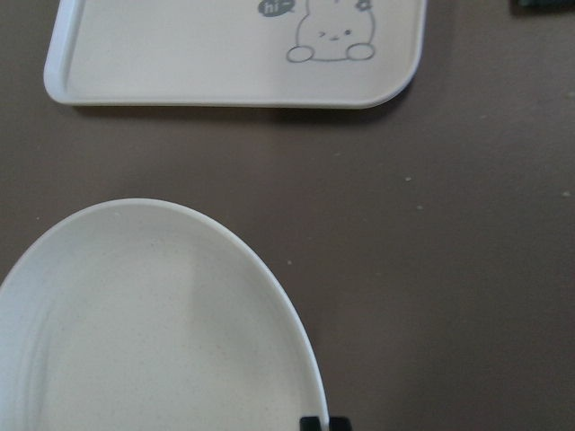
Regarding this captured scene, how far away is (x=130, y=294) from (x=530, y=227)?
219mm

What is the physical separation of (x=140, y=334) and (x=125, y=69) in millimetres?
219

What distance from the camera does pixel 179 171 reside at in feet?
0.994

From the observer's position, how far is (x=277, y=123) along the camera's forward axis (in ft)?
0.926

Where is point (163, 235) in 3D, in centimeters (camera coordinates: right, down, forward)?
(-6.7, 1.2, 22.3)

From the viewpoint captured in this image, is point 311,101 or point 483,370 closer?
point 483,370

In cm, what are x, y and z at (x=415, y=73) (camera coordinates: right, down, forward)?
(7.8, -8.7, 25.5)

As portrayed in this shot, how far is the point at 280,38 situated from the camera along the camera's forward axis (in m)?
0.290

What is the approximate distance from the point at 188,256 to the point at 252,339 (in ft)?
0.182

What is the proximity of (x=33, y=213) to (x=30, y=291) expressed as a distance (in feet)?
0.468

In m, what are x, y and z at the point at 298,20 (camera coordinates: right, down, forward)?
(0.007, -0.134, 0.288)

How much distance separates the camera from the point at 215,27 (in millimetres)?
312

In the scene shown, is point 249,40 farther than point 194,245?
Yes

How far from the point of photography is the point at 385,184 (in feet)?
0.821

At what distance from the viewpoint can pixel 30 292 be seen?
0.755 ft

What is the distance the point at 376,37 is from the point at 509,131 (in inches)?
3.96

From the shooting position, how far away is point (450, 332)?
225 mm

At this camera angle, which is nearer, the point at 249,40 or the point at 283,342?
the point at 283,342

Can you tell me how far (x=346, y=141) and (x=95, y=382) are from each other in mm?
203

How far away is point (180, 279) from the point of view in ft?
0.735

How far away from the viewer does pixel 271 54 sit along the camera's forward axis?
0.953ft

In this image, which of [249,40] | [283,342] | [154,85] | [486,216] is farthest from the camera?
[154,85]

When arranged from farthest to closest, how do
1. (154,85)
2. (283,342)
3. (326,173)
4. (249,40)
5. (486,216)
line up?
(154,85), (249,40), (326,173), (486,216), (283,342)
